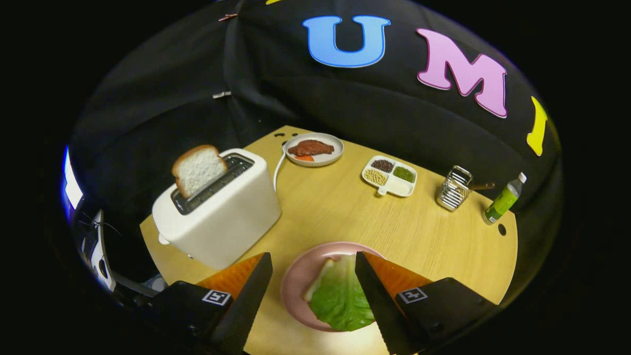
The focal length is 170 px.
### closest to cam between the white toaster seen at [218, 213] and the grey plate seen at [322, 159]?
the white toaster

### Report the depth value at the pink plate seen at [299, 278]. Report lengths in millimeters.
236 millimeters

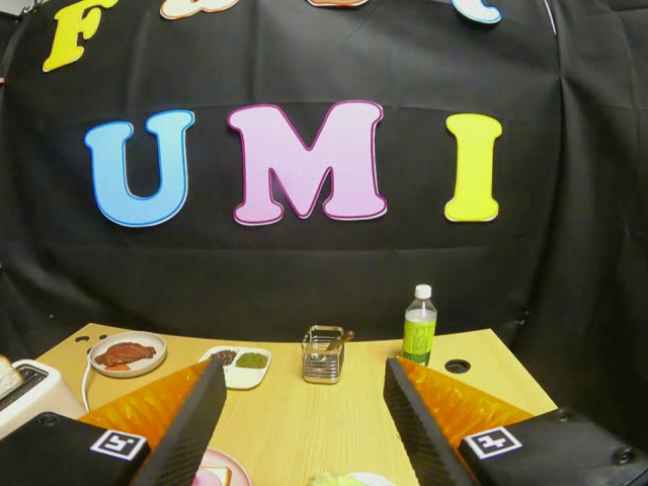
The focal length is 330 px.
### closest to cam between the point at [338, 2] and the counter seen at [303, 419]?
the counter seen at [303, 419]

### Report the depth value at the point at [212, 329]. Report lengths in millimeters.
832 millimeters

